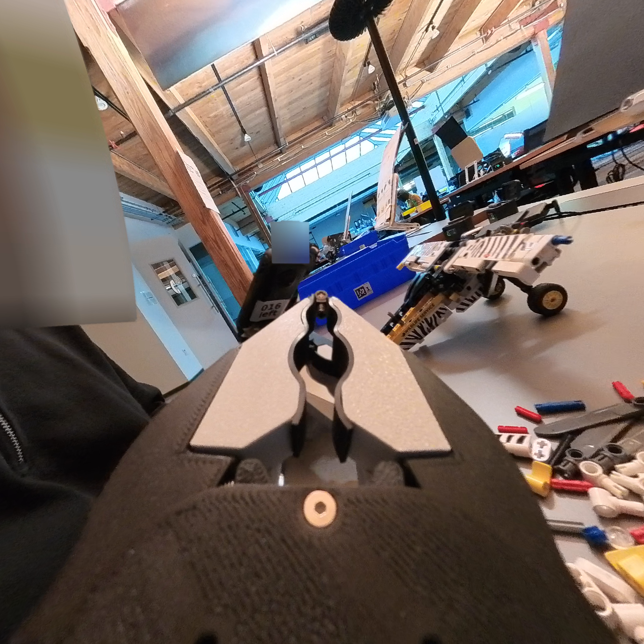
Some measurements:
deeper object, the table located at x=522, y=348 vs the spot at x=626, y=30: The spot at x=626, y=30.
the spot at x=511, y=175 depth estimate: 7.2 feet.
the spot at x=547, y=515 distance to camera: 0.4 feet.
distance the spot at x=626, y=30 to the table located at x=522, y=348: 1.3 feet.
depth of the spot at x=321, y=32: 10.3 feet.
